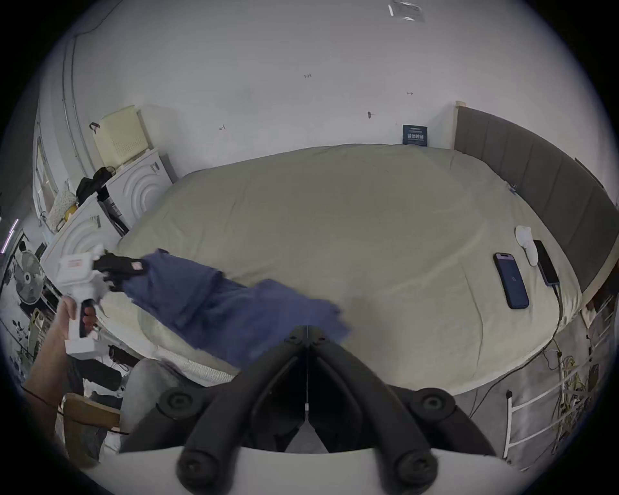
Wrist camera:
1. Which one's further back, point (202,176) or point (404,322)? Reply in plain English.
My answer is point (202,176).
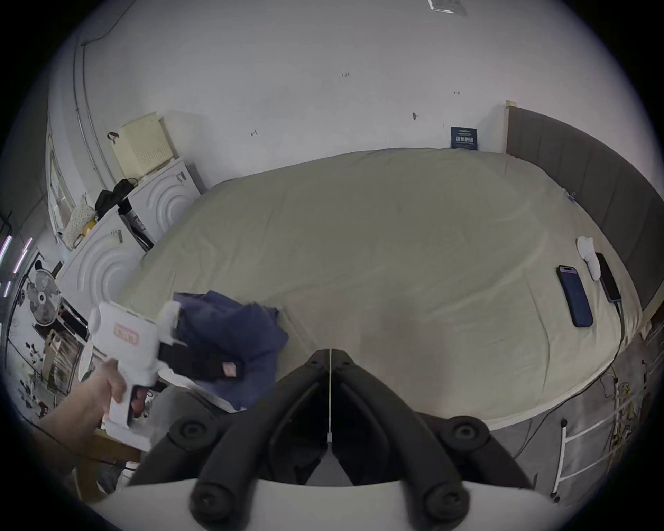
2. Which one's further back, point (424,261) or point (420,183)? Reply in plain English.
My answer is point (420,183).
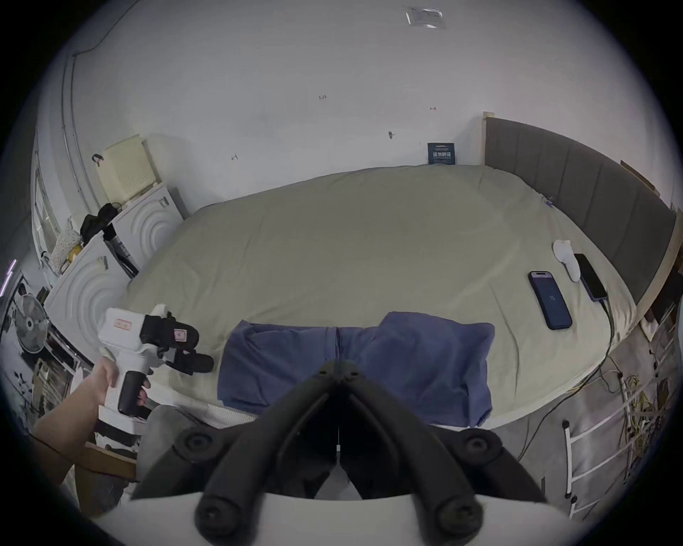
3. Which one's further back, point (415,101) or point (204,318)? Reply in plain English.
My answer is point (415,101).
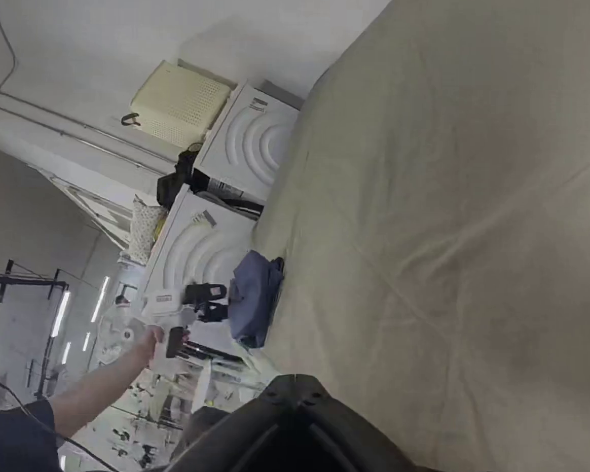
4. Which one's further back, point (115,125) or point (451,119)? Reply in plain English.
My answer is point (115,125).
